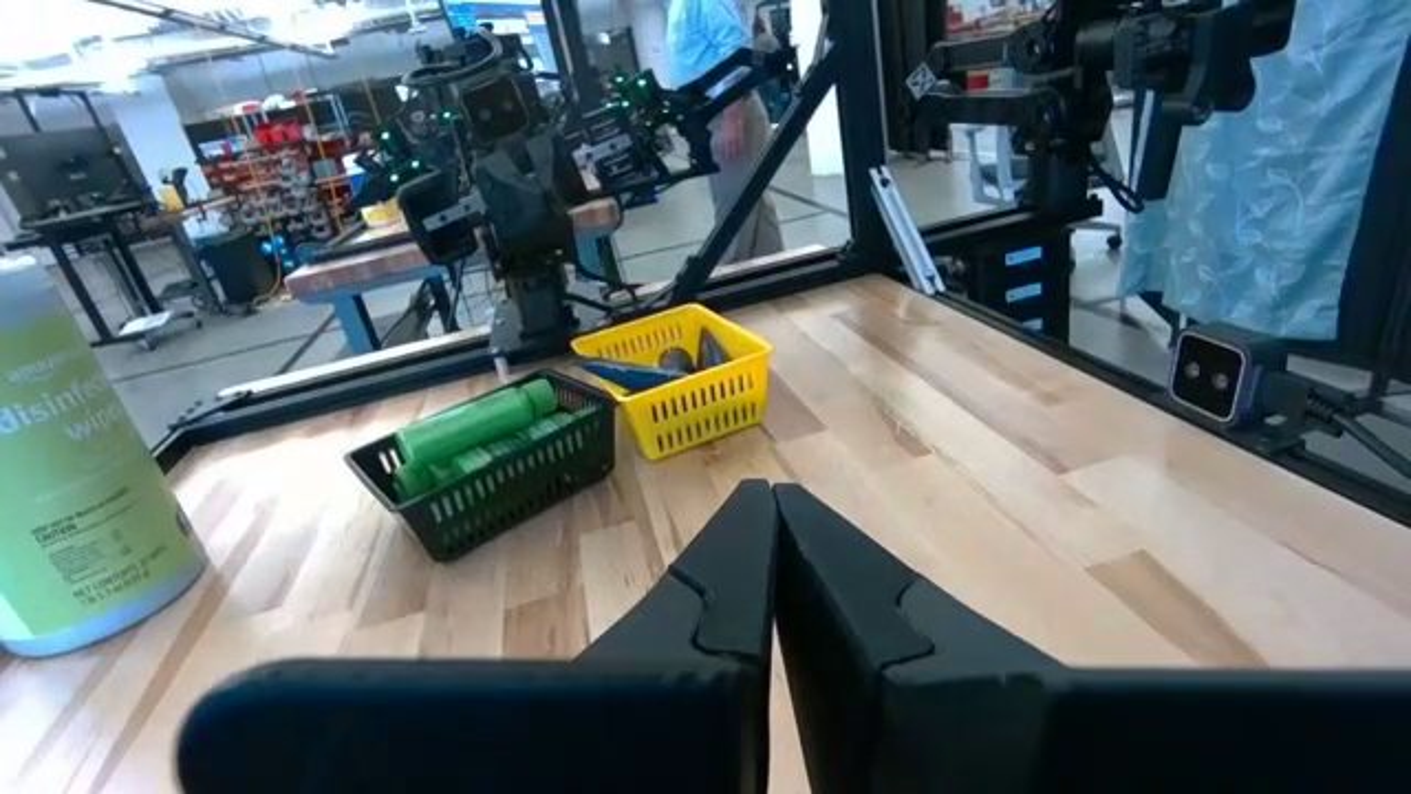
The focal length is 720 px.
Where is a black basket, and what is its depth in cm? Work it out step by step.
Location: (457, 517)
Edges: (389, 511), (614, 408)
Apparent size = √((614 - 389)² + (511 - 408)²) = 247 px
True size ≈ 14.6 cm
Depth = focal length · true size / apparent size = 720 · 14.6 / 247 = 42.6 cm
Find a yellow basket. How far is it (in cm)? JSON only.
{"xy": [688, 411], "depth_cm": 48.0}
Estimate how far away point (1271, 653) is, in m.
0.266
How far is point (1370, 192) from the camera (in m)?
1.778
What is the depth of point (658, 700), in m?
0.035
